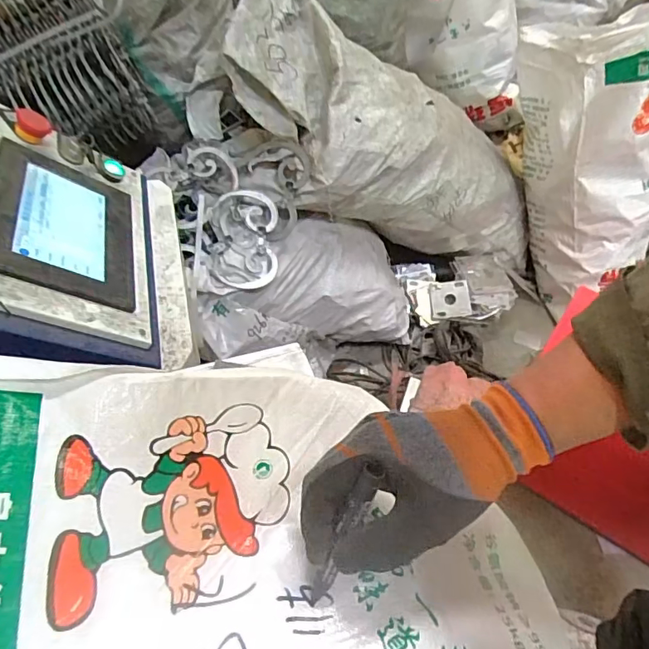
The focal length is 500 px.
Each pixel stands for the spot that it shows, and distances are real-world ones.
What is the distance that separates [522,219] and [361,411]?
3.884 ft

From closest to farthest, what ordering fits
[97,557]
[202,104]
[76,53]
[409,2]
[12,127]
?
[97,557]
[12,127]
[76,53]
[202,104]
[409,2]

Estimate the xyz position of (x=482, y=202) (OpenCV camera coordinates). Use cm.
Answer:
(39.8, -30.6, 126.1)

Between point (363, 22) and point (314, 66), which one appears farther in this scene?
point (363, 22)

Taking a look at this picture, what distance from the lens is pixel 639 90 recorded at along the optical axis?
1064 mm

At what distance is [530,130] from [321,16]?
0.610 metres

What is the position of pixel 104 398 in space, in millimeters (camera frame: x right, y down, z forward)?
(-160, 54, 364)

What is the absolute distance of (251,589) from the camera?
0.355m

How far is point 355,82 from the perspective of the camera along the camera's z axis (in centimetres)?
103.7

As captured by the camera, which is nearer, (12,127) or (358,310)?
(12,127)

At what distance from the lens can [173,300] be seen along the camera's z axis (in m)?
0.593

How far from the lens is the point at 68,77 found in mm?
952

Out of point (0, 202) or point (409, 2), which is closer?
point (0, 202)

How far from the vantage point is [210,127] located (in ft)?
3.560

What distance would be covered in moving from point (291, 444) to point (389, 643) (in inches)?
6.07

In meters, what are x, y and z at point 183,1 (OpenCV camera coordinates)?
(-0.309, -0.709, 1.098)

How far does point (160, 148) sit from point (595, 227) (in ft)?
3.492

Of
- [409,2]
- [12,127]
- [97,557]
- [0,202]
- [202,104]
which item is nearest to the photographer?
[97,557]

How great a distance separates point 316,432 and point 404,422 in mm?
105

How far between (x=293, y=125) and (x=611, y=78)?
0.689 metres

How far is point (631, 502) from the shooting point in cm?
102.5

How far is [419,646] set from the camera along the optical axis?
1.124 feet

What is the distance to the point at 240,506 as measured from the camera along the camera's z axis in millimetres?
381
